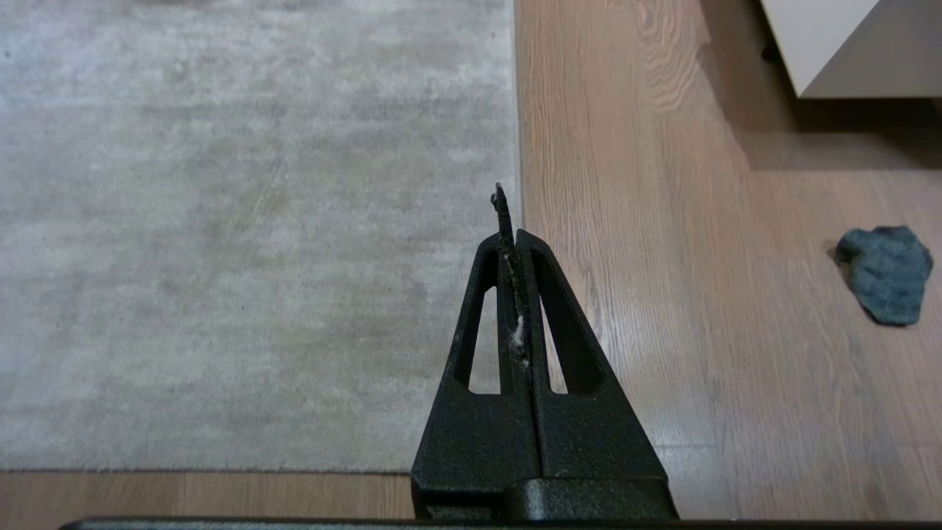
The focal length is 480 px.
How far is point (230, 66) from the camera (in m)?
0.974
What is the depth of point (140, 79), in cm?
95.9
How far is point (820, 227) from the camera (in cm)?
81.6
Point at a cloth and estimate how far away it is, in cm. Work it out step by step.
Location: (887, 273)
Edge pixels: (882, 226), (886, 325)
Size in pixels = √((886 - 882)² + (325 - 226)²) = 99 px
Physical size ≈ 16.1 cm
Distance = focal length × physical size / size in pixels = 480 × 16.1 / 99 = 78.1 cm
